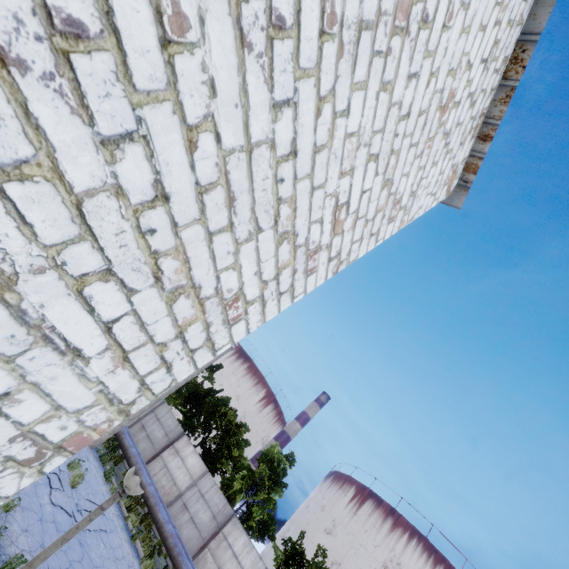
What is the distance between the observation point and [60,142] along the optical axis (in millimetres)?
1493

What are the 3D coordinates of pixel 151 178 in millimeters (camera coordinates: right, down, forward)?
(-883, -706, 1891)

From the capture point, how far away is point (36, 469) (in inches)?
97.4

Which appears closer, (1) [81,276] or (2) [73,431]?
(1) [81,276]

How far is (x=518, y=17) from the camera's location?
4.28 metres

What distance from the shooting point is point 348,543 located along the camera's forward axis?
63.4m

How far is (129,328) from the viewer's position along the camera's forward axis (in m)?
2.38

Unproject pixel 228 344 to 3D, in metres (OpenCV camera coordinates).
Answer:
(-0.69, 0.73, 3.48)

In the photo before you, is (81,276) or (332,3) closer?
(81,276)

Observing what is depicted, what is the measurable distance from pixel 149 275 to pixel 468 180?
6.70 meters

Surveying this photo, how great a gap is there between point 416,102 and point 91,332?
4.34 m

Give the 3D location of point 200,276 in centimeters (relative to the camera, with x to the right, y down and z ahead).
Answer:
(-77, -8, 262)

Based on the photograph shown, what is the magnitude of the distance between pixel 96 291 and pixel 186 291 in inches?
28.3

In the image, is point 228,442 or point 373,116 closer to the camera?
point 373,116

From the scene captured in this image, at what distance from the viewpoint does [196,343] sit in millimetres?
3070

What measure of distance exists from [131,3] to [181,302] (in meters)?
1.99

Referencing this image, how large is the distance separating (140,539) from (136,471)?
2841 mm

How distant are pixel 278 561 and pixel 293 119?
2350 centimetres

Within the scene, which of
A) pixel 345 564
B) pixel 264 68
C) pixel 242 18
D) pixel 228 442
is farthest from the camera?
pixel 345 564

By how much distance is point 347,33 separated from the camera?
2.35 meters

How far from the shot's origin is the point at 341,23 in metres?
2.27

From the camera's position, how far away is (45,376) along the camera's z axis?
2.09 meters

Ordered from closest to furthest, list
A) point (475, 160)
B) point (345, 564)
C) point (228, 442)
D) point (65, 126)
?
point (65, 126), point (475, 160), point (228, 442), point (345, 564)
